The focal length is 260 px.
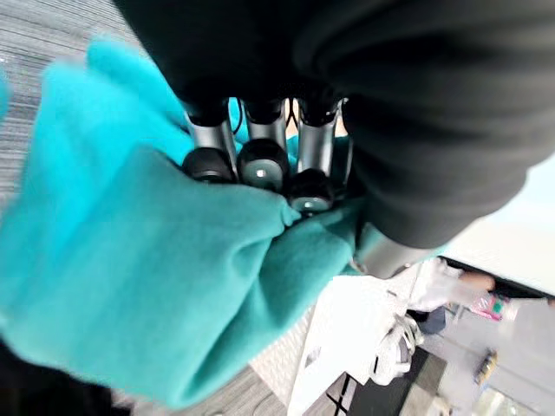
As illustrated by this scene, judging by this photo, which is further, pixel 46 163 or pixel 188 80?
pixel 46 163

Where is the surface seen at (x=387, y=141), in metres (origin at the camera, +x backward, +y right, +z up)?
(-0.063, 0.025, 0.018)

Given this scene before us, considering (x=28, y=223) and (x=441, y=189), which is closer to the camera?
(x=441, y=189)

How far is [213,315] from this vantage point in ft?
0.283

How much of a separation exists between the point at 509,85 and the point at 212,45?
64 millimetres

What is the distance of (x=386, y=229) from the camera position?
0.088 meters

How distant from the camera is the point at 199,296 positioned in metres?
0.085

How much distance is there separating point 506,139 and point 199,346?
9.9cm

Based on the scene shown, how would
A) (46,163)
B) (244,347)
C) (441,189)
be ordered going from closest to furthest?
1. (441,189)
2. (244,347)
3. (46,163)

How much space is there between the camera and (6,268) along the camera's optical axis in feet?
0.327

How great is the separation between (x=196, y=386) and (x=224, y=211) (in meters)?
0.062

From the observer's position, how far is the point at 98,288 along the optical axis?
0.090m

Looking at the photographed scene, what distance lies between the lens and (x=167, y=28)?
0.207ft

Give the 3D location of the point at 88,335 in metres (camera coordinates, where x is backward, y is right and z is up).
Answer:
(-0.088, -0.066, -0.040)

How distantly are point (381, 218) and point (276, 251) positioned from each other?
40 mm

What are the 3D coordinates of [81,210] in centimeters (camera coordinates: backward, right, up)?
(-11.4, -8.8, 0.3)

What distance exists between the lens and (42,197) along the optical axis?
11.8 centimetres

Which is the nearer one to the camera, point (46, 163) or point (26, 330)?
point (26, 330)

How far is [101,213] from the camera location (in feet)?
0.329

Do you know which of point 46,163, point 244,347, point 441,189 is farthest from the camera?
point 46,163

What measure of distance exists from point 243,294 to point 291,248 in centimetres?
2.4

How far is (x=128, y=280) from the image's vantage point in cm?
9.0
